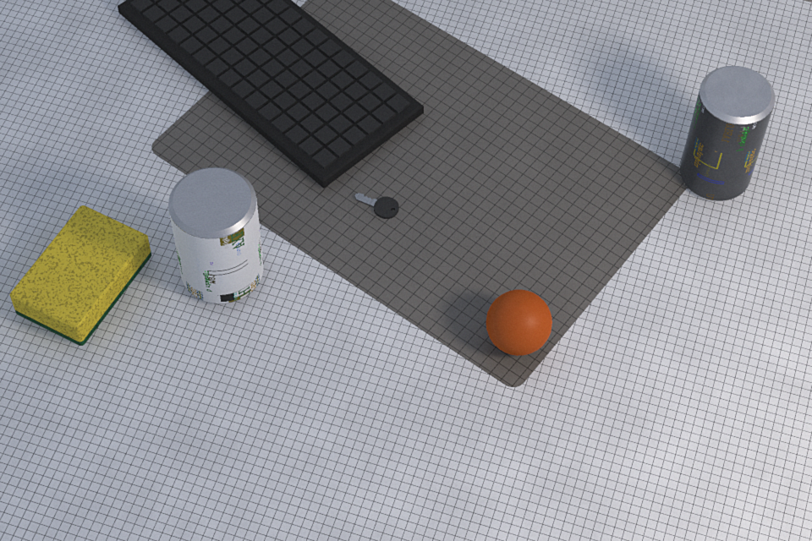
Q: distance between the can at (216, 234) and the keyboard at (282, 77) (cm)? Format: JSON
Answer:
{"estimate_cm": 27}
depth from camera for the keyboard at (282, 77)
Report lengths in cm. Format: JSON
Answer:
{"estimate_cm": 157}
How far from the camera would you say pixel (312, 169) is (cm)? Format: JSON
Answer:
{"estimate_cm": 151}
Estimate the distance that separates the key at (381, 205) and the ball at (518, 322). Report lengths in cm. Format: JSON
Answer:
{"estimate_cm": 20}
I need the actual distance from pixel (769, 84) to pixel (312, 169), not the on-screen one. Report lengths in cm. Format: JSON
Answer:
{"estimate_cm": 42}
Find the depth of the ball at (518, 322). Report lengths in cm. Format: JSON
Answer:
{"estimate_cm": 138}
Say how far pixel (754, 353) is from pixel (112, 255). Report lengths in cm. Format: JSON
Answer:
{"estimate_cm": 57}
Say whether the can at (216, 234) is located less than 62 cm from the camera that shot this. Format: JSON
Answer:
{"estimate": false}
